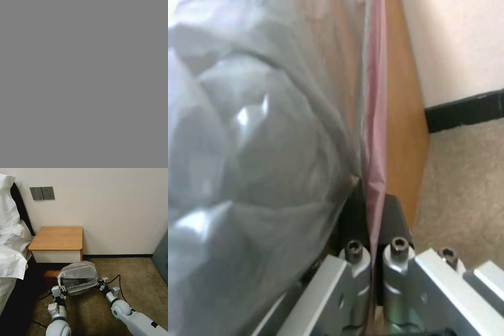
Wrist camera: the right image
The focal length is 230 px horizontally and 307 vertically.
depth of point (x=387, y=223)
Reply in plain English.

The depth is 0.106 metres.

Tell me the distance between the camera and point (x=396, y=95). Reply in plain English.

Roughly 0.408 metres from the viewpoint.

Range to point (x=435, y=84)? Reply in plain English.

0.517 metres, roughly.

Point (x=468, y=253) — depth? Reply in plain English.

0.332 metres or so.

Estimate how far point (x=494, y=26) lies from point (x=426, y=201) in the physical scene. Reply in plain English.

About 0.297 metres, straight-line.

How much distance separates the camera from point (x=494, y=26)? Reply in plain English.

The depth is 0.430 metres.

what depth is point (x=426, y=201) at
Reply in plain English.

Depth: 0.435 metres.

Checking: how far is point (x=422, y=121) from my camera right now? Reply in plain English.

Point (x=422, y=121) sits about 0.517 metres away.

